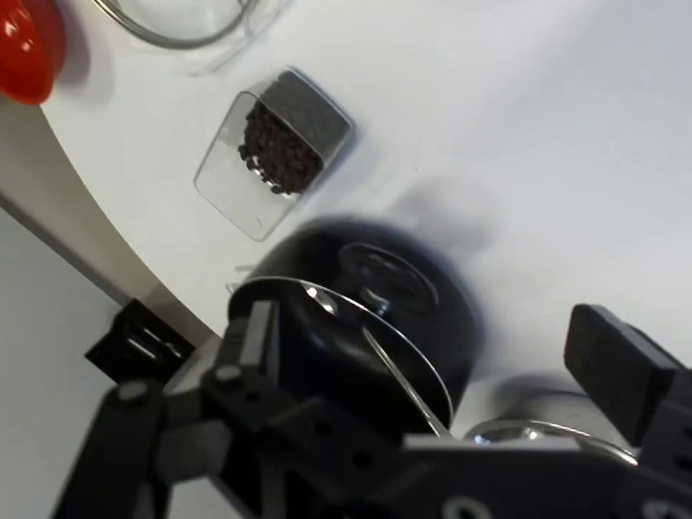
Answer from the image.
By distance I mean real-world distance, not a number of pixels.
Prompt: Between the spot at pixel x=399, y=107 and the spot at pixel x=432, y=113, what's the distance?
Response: 2.6 centimetres

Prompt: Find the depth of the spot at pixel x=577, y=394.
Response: 52.8 centimetres

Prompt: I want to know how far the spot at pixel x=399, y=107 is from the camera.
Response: 41.2 centimetres

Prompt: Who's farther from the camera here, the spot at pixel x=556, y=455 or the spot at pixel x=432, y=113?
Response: The spot at pixel x=432, y=113

